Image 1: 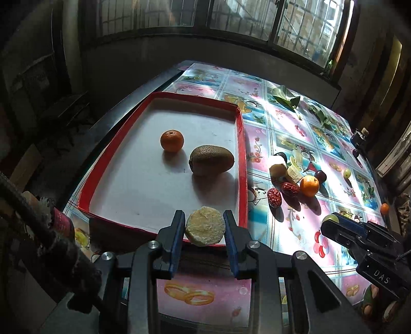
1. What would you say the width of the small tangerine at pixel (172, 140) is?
roughly 36 mm
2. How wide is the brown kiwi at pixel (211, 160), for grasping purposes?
roughly 40 mm
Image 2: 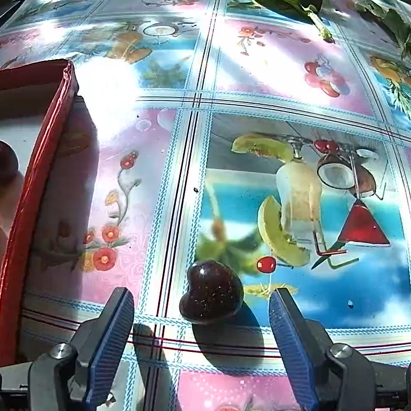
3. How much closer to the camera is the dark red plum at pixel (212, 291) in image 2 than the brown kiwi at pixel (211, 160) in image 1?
88 mm
